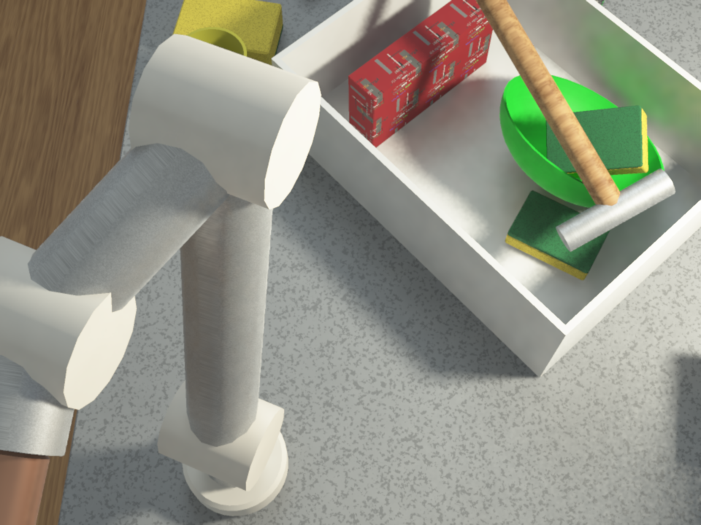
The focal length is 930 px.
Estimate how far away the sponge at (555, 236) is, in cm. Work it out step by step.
Physical size ≈ 6.3 cm
Opposite edges: (543, 261), (570, 208)
Size in pixels = √((570 - 543)² + (261 - 208)²) = 59 px
Depth = focal length × physical size / size in pixels = 930 × 6.3 / 59 = 99.3 cm
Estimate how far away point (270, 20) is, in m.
1.056
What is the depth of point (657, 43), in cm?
109.5
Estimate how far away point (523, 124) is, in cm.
100.6
